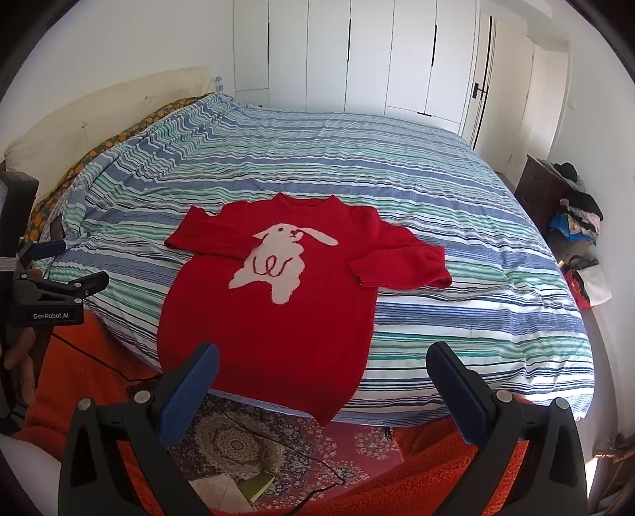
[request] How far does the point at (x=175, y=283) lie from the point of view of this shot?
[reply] 38.7 centimetres
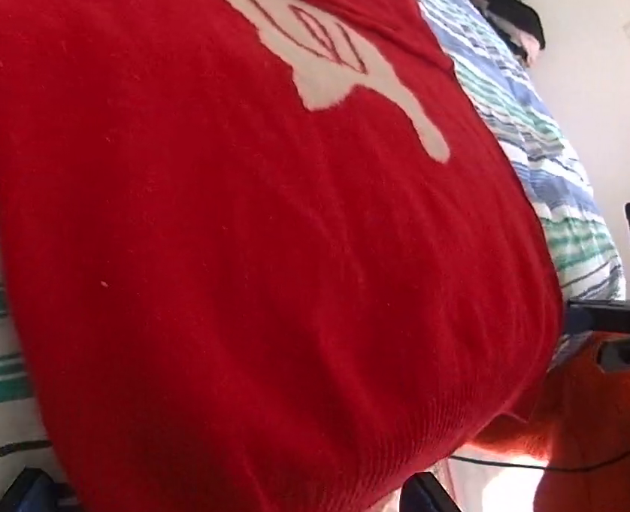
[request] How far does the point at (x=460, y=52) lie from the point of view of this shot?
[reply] 50.7 centimetres
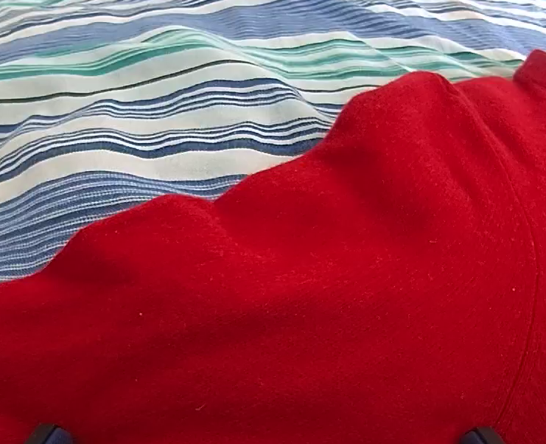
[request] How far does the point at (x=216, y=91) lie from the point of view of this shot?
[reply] 19.2 centimetres
